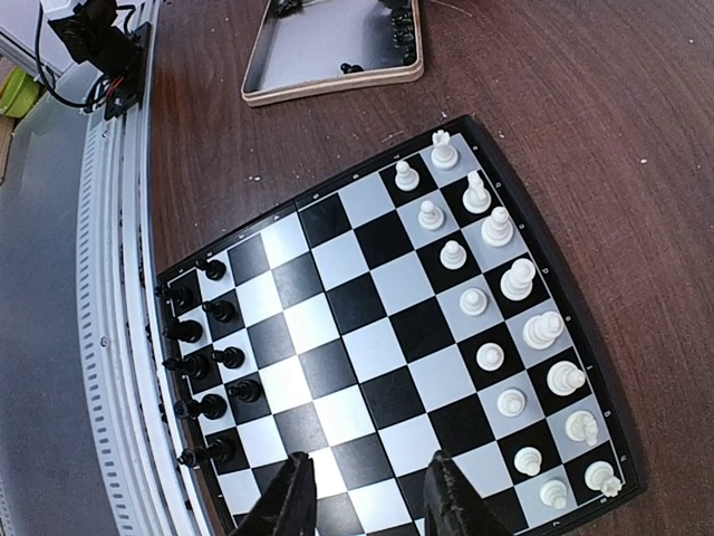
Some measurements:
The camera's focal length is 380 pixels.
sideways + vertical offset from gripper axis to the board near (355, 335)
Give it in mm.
Left by 7 mm and down by 46 mm
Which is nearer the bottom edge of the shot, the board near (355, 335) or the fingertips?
The fingertips
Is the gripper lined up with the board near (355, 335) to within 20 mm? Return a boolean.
False
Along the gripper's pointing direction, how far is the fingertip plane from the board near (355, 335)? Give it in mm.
133 mm
